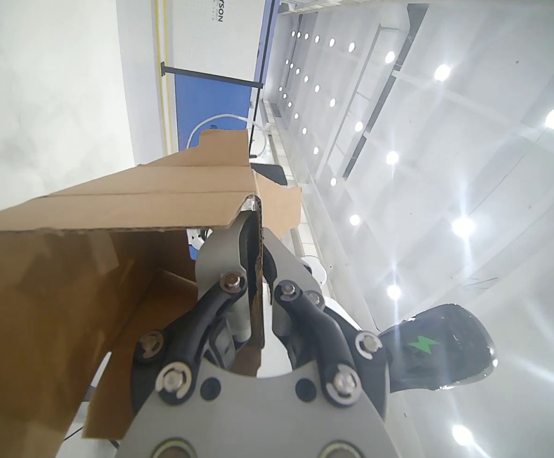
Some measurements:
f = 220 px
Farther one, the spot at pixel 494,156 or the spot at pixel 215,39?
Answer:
spot at pixel 494,156
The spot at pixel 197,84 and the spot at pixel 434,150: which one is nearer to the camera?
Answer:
spot at pixel 197,84
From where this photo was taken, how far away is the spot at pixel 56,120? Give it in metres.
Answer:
0.30
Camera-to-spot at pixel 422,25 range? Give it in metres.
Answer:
4.01
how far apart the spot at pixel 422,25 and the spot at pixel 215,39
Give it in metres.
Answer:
4.14
